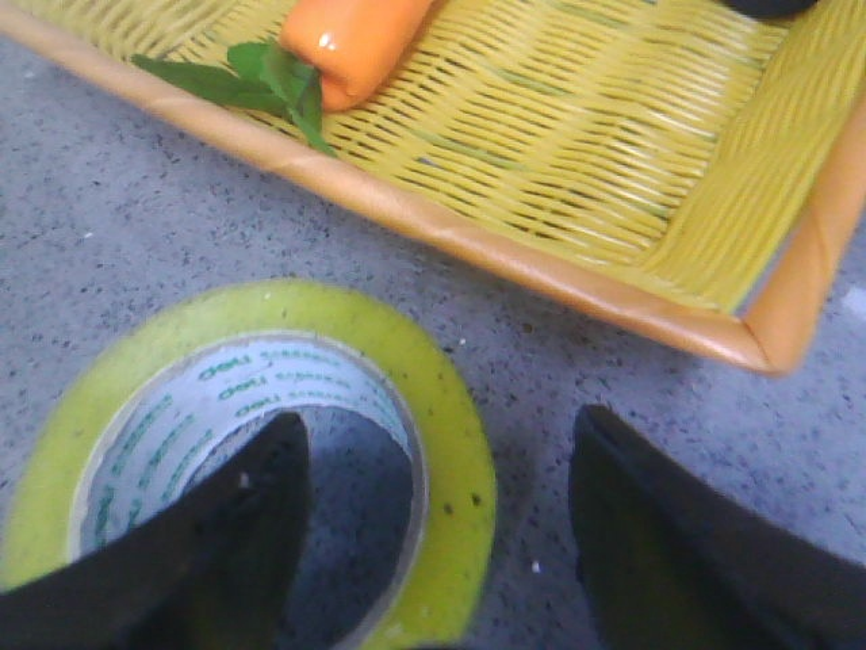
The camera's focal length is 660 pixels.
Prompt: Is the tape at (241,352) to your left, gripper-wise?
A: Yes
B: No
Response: A

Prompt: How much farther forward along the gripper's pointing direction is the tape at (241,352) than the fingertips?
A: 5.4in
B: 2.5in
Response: B

